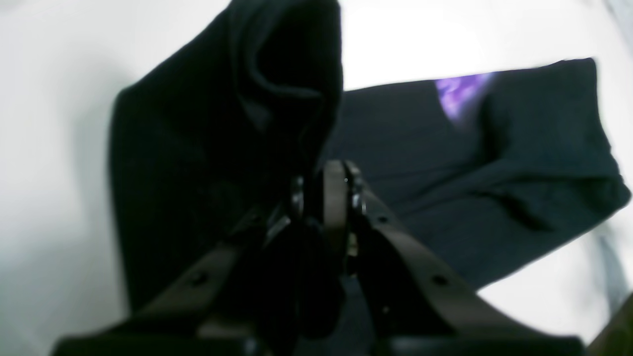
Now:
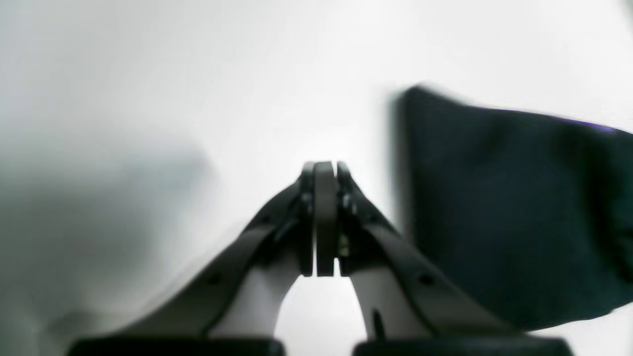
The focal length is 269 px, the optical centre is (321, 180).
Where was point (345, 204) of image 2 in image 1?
on the gripper
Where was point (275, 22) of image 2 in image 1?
[70, 61]
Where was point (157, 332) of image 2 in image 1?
on the gripper
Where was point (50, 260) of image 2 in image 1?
out of view
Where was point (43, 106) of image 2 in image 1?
out of view
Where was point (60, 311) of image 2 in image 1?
out of view
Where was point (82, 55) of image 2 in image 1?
out of view
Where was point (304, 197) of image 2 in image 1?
on the gripper
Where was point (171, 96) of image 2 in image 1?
out of view
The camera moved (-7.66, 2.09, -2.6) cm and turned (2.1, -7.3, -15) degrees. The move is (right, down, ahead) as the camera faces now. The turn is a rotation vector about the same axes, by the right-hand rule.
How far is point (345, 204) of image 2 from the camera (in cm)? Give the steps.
Match in image 1: it moves with the camera, so can't triangulate
Depth ~ 9.3 cm
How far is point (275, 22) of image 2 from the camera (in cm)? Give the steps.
Match in image 1: (70, 61)
Lens distortion: small
Corrected for the turn = (70, 61) rotated by (-2.1, 7.3, 15) degrees = (163, 33)
Parallax in x = 163 - 275 = -112 px
Pixels from centre = 163 - 321 = -158 px
Depth = (focal length * move right - pixels from centre * move ahead) / parallax = (269 * (-7.66) - (-158) * (-2.6)) / (-112) = (-2060.54 - 410.8) / (-112) = -2471.34 / (-112) = 22.1 cm
